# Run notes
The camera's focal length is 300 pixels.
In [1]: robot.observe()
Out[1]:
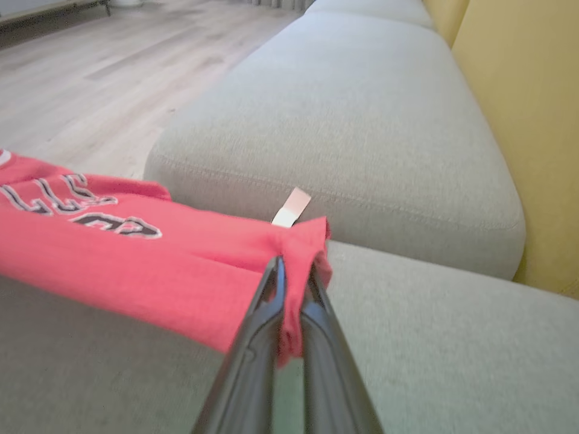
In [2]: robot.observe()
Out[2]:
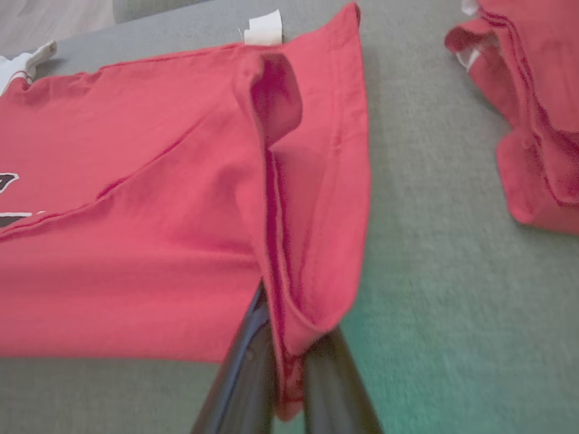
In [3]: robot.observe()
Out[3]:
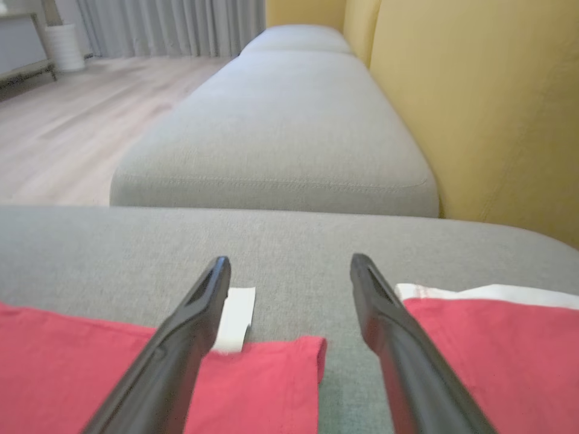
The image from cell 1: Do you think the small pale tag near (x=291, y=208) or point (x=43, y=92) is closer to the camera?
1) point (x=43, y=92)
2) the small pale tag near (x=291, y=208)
2
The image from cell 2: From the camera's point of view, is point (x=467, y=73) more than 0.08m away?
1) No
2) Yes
2
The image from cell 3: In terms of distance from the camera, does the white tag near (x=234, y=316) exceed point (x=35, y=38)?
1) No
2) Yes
1
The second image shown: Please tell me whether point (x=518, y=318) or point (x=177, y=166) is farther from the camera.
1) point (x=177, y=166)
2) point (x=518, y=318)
1
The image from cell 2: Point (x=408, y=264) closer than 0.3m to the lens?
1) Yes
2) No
1
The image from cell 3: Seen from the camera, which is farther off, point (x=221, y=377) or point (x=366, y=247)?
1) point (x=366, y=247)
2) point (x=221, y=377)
1
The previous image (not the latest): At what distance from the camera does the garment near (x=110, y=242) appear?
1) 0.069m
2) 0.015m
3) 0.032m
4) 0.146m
4
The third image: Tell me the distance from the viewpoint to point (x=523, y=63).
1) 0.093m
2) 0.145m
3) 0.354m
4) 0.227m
3
